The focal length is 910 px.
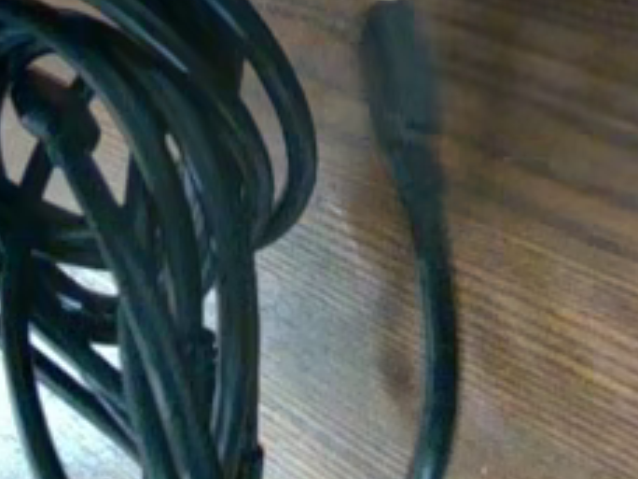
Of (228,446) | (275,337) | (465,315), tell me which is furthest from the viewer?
(275,337)

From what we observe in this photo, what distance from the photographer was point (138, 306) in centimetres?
13.7

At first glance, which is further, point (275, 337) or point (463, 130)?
point (275, 337)

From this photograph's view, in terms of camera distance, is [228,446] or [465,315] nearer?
[228,446]

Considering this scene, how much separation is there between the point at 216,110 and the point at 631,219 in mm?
84

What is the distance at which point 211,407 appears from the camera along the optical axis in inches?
5.62

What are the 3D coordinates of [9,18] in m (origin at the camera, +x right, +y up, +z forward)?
(-0.054, 0.038, 0.154)

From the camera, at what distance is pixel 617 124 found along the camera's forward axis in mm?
182

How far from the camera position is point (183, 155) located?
0.482 feet

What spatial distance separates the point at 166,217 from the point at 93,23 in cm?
3.5

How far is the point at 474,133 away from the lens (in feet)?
0.655

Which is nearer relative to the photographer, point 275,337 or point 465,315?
point 465,315

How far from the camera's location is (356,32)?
218mm

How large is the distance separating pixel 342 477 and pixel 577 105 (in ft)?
0.331

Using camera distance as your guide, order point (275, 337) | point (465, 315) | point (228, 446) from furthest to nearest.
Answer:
point (275, 337), point (465, 315), point (228, 446)

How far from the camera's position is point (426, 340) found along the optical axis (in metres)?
0.202

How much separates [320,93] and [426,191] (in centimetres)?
3.9

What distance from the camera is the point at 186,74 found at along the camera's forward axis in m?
0.148

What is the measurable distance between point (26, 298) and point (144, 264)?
0.041m

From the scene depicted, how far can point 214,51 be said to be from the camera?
153mm

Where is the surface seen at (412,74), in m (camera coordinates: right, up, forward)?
(0.020, 0.037, 0.208)

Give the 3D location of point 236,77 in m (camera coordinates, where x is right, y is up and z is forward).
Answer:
(-0.014, 0.027, 0.155)

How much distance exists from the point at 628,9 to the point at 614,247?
0.045 meters
